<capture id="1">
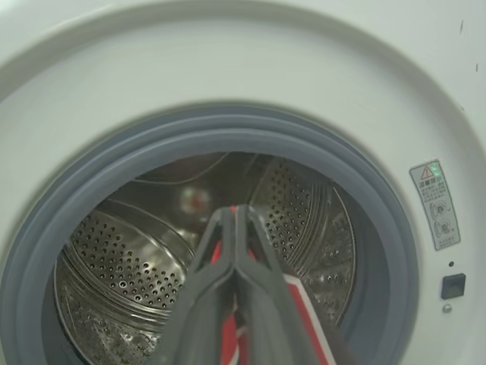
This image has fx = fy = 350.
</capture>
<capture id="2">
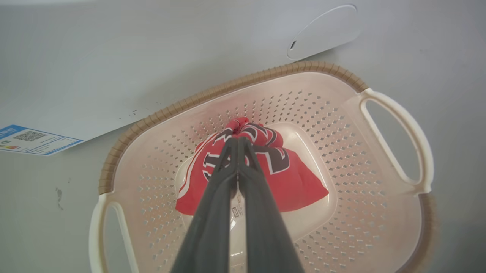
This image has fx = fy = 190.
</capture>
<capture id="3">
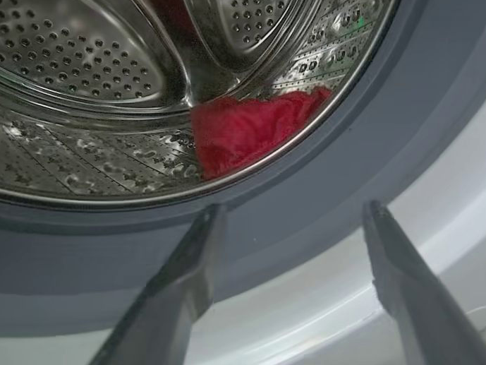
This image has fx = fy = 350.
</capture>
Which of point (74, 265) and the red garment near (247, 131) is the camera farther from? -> red garment near (247, 131)
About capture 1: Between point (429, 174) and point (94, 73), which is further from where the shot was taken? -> point (429, 174)
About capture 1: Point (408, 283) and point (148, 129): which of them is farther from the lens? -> point (408, 283)
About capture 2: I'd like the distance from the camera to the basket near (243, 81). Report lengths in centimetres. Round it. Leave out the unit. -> 20
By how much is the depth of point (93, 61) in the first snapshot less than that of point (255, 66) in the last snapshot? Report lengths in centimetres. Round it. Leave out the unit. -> 31
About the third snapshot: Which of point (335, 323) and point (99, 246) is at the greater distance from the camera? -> point (335, 323)
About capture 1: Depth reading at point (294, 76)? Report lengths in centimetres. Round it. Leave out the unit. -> 24
